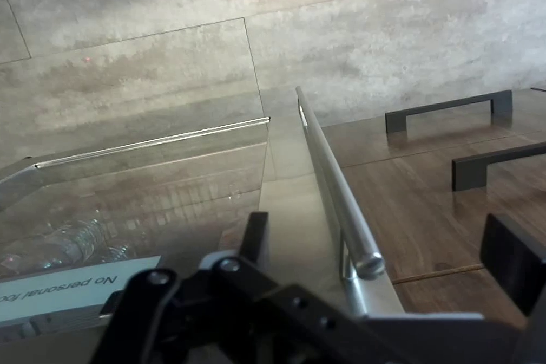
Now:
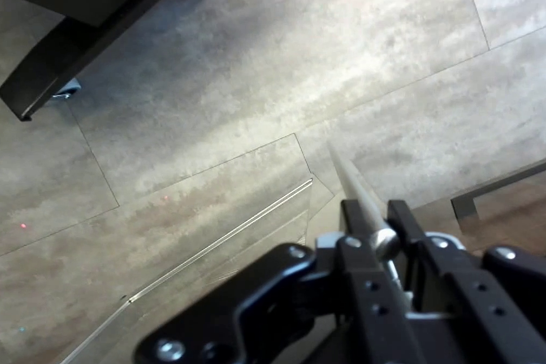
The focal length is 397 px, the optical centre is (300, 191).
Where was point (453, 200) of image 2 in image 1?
[387, 115]
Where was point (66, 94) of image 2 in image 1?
out of view
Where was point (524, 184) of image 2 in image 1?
[455, 114]
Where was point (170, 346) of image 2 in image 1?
on the gripper
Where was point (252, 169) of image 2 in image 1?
[191, 48]
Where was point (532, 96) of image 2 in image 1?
[486, 34]
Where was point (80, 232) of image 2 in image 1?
out of view
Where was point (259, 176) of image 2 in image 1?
[197, 57]
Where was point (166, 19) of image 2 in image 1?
out of view
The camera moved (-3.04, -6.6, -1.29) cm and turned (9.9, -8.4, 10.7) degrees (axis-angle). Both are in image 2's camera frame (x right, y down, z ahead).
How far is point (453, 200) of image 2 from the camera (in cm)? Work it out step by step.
In image 1: (387, 115)
Lens distortion: small
Without the rotation = (387, 115) rotated by (-9.9, 8.4, -10.7) degrees = (438, 162)
Disparity in y = 162 - 200 = -38 px
Pixels from centre = 162 - 191 = -29 px
Depth = (focal length * move down - pixels from centre * move ahead) / disparity = (397 * (-6.6) - (-29) * (-1.29)) / (-38) = (-2620.2 - 37.41) / (-38) = -2657.61 / (-38) = 69.9 cm
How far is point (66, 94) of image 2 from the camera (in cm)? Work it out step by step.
In image 1: out of view, so can't triangulate
Estimated depth ≈ 86.8 cm
